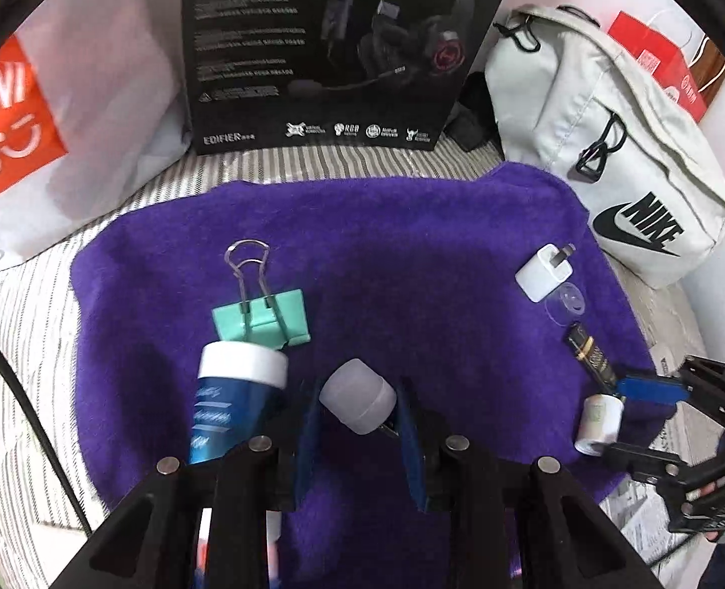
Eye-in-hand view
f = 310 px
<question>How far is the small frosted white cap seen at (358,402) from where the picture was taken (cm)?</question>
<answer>10.5</answer>
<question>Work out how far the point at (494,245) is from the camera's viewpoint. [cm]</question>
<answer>20.7</answer>
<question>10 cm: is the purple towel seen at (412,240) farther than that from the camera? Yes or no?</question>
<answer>Yes.</answer>
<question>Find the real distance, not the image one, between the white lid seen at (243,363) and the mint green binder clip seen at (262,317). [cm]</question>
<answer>3.1</answer>
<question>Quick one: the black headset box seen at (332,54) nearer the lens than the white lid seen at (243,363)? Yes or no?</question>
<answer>No.</answer>
